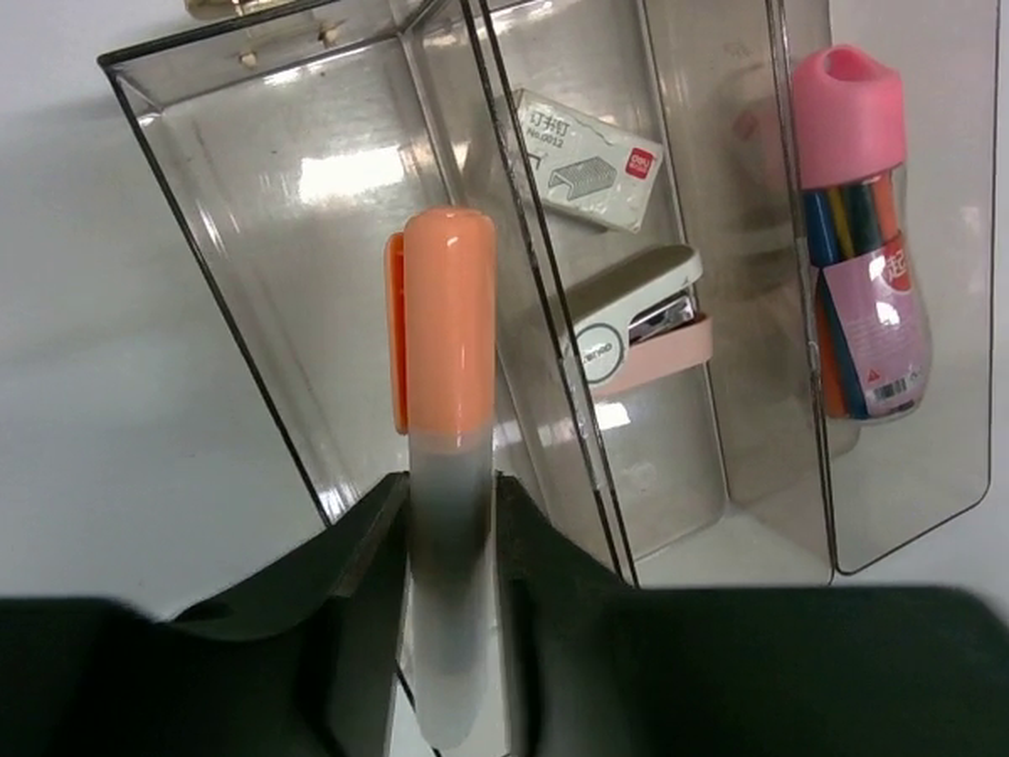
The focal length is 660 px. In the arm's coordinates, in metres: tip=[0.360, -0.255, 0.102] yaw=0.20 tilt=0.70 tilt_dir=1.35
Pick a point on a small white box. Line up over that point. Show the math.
Small white box: at (596, 169)
Going straight down, the gripper lands at: (447, 486)
Gap right in the image ≈ 0.071 m
Gap up in the image ≈ 0.075 m
Image right, in the arm's axes = (cos(yaw), sin(yaw)) = (cos(0.20), sin(0.20)) = (0.980, 0.199)
Image up, in the arm's axes = (-sin(yaw), cos(yaw)) = (-0.199, 0.980)
Move = gap right · image right + gap up · image up = 0.071 · (0.980, 0.199) + 0.075 · (-0.199, 0.980) = (0.055, 0.088) m
Goal = tip + move = (0.360, -0.255) + (0.055, 0.088) = (0.415, -0.167) m
Distance to move = √(0.055² + 0.088²) = 0.104 m
Already lined up (within 0.02 m)? 0.104 ≥ 0.02, so no
